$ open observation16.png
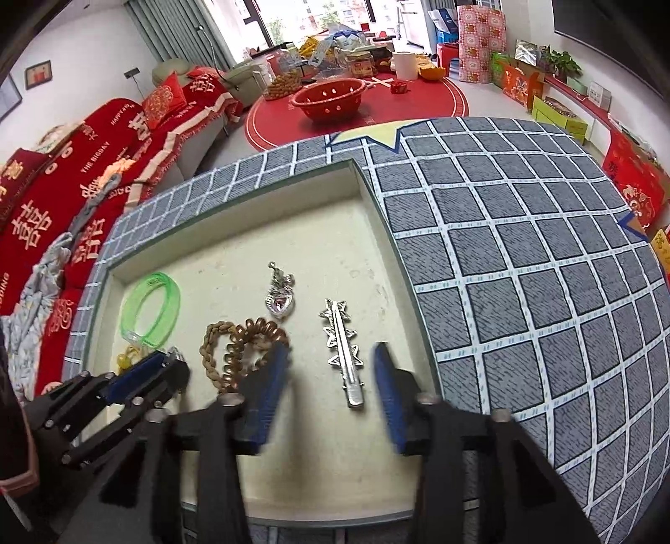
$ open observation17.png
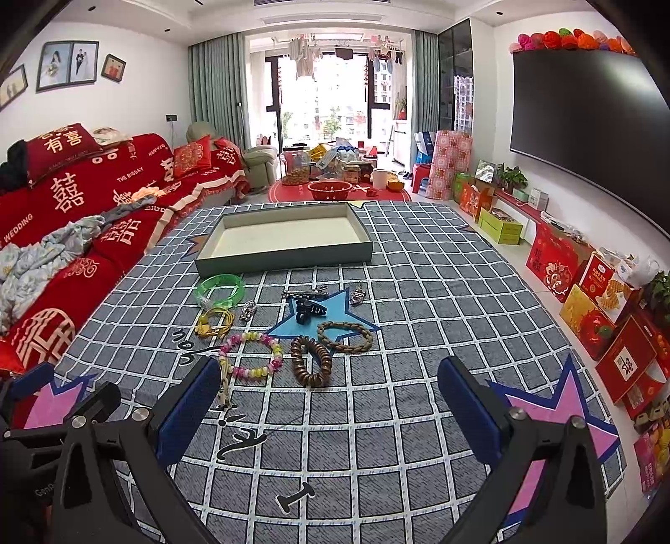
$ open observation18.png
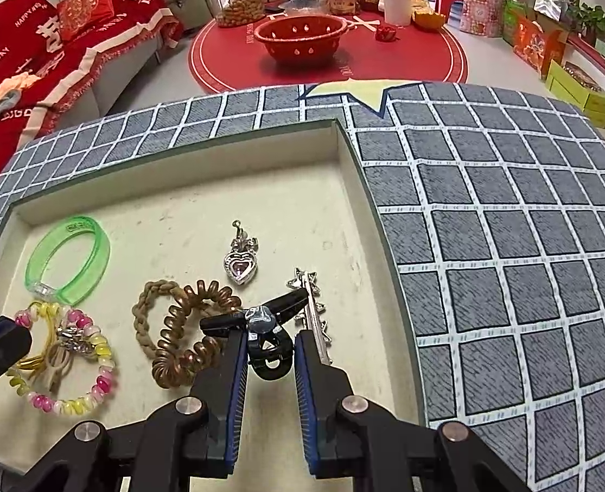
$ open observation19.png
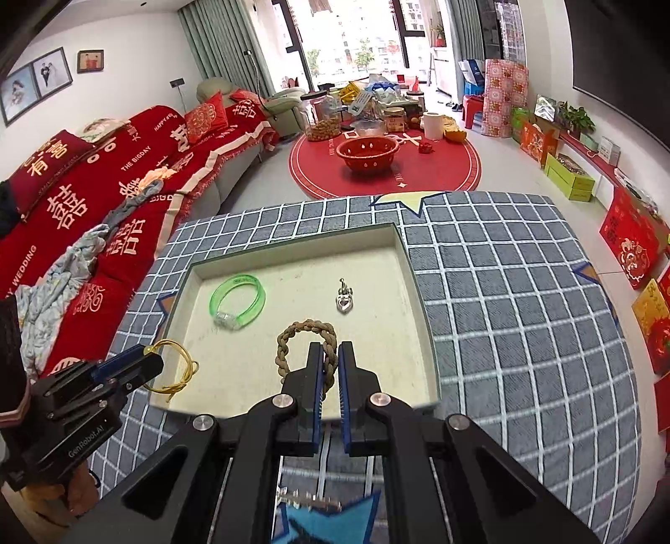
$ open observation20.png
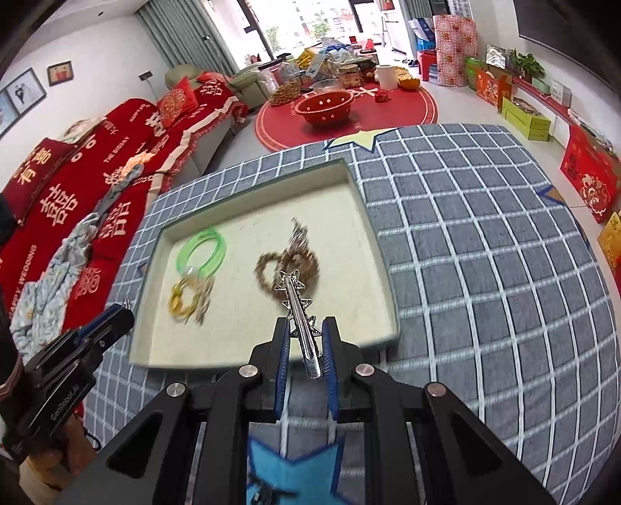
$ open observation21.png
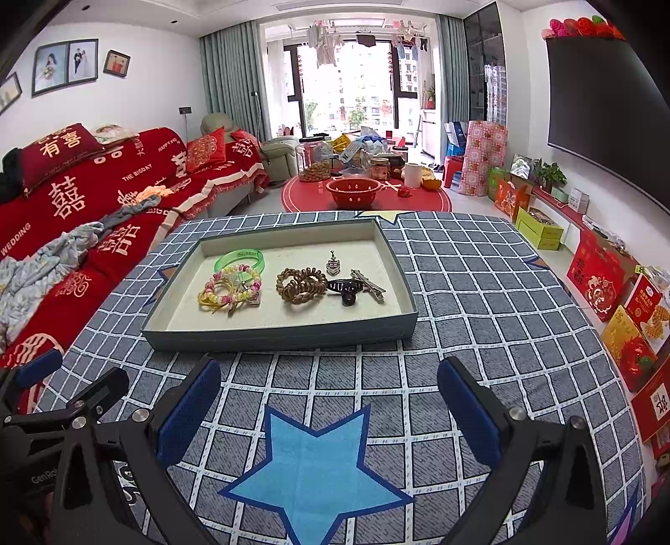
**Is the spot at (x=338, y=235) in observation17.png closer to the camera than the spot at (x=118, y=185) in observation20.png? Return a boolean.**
True

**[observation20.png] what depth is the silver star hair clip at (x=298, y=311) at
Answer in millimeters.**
Approximately 132mm

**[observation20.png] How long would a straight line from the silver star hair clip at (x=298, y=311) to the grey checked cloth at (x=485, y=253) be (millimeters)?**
Approximately 184mm

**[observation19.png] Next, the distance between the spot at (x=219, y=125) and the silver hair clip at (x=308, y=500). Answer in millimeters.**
Approximately 2184mm

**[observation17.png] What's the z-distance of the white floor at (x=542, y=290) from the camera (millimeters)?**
Approximately 1183mm

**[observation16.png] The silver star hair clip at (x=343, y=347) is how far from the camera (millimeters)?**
Approximately 137mm

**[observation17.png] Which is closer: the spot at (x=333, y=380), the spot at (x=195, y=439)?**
The spot at (x=195, y=439)

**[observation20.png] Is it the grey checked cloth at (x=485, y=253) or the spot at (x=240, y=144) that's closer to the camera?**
The grey checked cloth at (x=485, y=253)

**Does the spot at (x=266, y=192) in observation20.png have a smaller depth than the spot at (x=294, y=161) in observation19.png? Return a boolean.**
True

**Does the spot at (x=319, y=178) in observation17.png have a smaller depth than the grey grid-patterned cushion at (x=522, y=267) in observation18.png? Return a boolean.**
False

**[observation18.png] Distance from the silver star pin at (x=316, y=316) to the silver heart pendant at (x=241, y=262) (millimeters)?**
Approximately 52mm

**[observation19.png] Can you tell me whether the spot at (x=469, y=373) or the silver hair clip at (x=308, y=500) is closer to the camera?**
The silver hair clip at (x=308, y=500)

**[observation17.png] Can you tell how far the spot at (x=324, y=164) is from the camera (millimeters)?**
Approximately 1351mm

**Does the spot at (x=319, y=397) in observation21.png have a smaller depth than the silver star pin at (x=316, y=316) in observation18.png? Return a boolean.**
False

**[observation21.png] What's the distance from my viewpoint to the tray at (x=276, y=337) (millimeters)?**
Approximately 229mm

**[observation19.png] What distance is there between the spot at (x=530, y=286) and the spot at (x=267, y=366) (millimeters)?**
Approximately 308mm

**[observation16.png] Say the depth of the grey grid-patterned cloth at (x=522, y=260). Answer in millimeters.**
Approximately 134mm

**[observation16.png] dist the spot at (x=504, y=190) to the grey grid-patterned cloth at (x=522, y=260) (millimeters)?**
Approximately 70mm

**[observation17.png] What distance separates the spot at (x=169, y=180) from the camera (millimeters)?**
Approximately 1831mm

